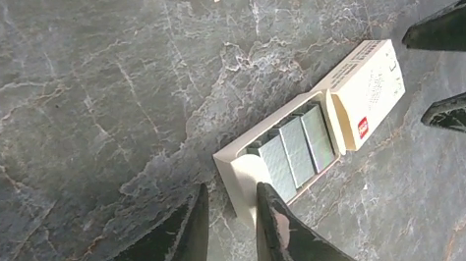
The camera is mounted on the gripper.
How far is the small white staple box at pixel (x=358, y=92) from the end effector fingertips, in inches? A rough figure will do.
It measures 3 inches.
